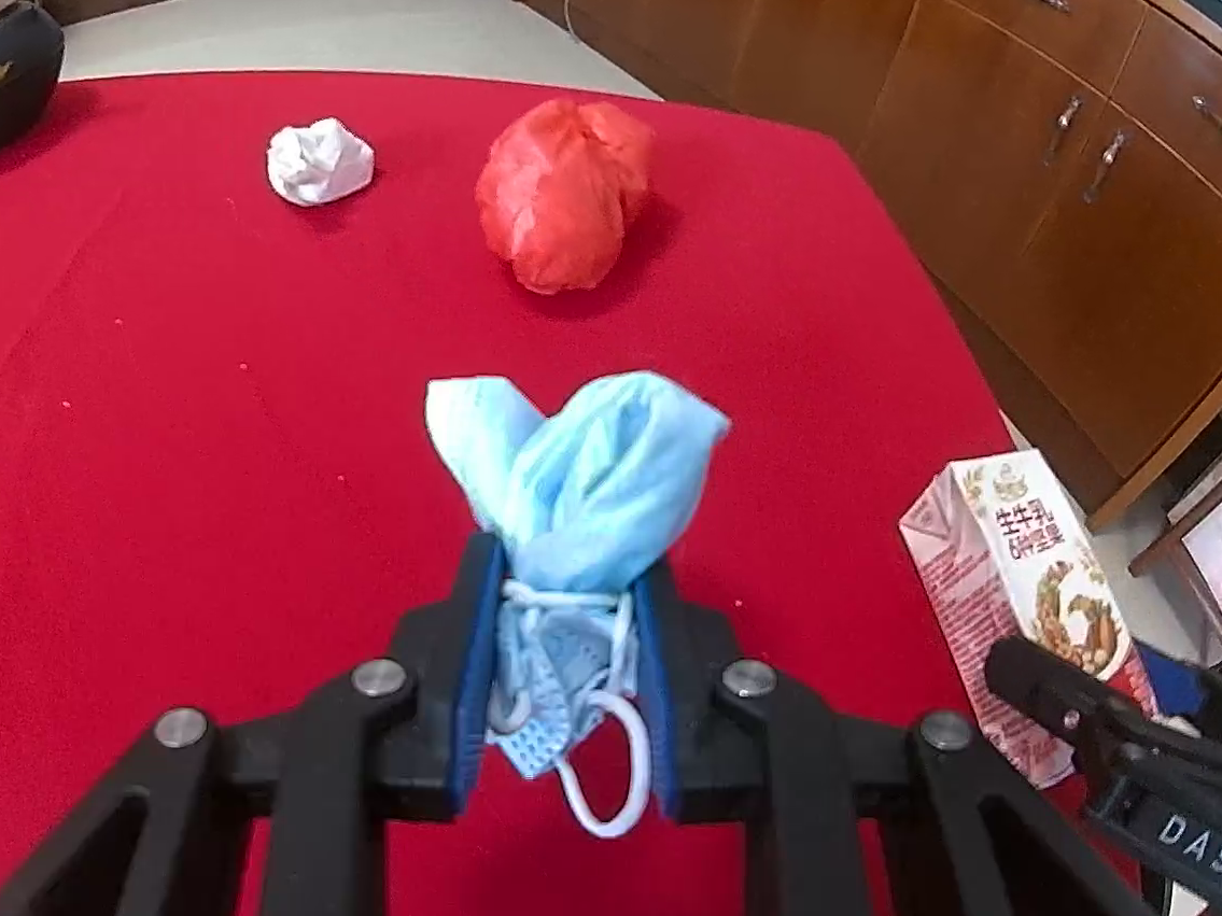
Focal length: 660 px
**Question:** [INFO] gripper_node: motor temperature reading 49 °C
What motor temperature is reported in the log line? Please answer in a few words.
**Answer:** 49 °C

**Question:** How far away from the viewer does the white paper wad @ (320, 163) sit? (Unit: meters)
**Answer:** Approx. 0.270 meters.

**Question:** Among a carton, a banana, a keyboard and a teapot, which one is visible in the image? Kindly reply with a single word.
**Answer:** Carton

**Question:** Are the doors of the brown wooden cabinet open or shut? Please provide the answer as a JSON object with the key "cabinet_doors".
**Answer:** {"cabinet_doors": "shut"}

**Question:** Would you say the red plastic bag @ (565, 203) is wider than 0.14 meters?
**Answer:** Nope.

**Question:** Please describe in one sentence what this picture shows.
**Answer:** A black two-jawed gripper holds a light blue item with white loops above a red surface, on which there are also a crumpled white wad, a crumpled red item and a printed carton, with brown cabinetry in the background.

